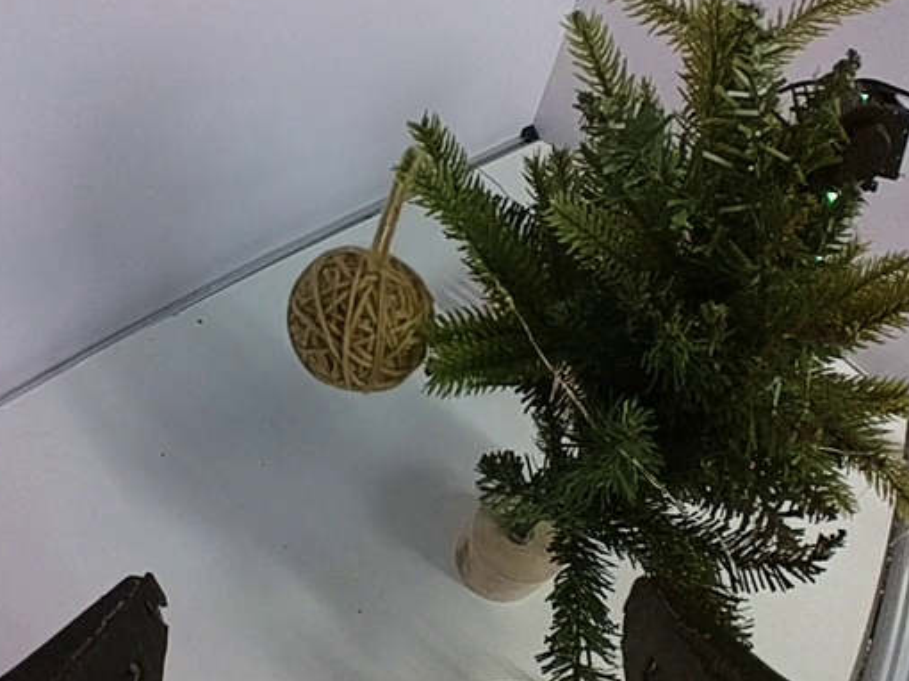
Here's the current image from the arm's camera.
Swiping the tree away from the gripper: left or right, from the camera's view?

Right.

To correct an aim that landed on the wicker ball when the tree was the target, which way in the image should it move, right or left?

Right.

